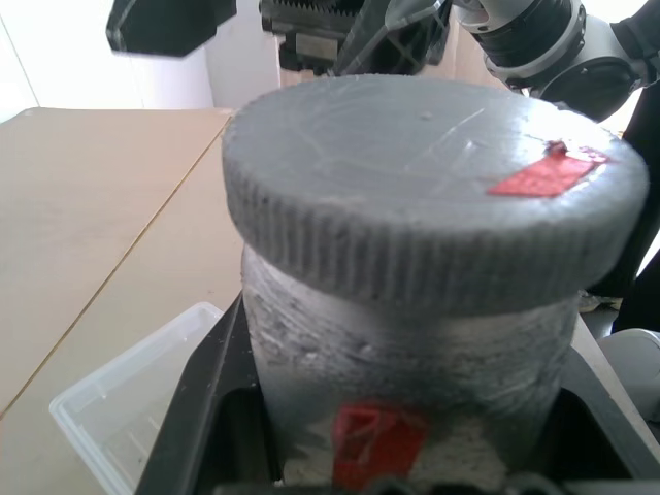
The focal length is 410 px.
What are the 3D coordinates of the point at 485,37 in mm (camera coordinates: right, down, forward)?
(100, -138, 261)

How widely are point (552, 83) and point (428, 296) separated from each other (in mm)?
294

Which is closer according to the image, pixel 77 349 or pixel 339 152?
pixel 339 152

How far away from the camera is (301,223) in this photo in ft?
0.169

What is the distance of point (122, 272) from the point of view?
366 mm

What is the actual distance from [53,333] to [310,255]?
1.108 feet

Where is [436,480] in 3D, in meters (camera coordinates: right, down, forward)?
(0.017, 0.037, 0.063)

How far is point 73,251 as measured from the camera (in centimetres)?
39.5

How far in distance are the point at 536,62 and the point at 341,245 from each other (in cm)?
28.7

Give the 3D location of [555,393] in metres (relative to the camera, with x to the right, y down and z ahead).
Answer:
(0.036, 0.023, 0.064)

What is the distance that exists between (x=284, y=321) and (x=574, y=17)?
11.82 inches

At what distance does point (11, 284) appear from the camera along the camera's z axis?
0.356 m

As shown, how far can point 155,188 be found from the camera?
1.625 ft

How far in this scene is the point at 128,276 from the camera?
362mm

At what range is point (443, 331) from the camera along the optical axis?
0.056 m

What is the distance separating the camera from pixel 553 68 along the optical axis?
27.3 cm

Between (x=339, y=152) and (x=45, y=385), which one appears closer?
(x=339, y=152)

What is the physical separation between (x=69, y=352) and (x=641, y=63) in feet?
1.505

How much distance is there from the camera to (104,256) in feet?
1.266

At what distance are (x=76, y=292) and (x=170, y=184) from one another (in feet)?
0.646

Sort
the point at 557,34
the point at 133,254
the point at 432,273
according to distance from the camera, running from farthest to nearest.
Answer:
the point at 133,254
the point at 557,34
the point at 432,273

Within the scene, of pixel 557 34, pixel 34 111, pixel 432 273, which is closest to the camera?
pixel 432 273

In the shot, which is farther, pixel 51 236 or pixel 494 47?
pixel 51 236
